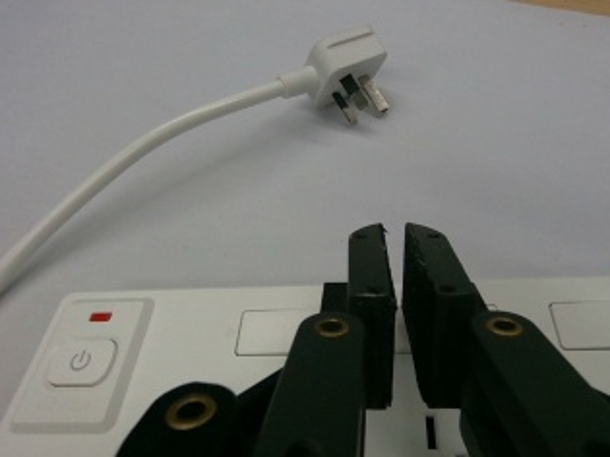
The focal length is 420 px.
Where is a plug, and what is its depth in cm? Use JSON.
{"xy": [347, 55], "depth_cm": 18.8}
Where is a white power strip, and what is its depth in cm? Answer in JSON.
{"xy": [134, 343], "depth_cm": 12.0}
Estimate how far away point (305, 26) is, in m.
0.273
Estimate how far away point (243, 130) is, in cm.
21.3
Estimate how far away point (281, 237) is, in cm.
17.0
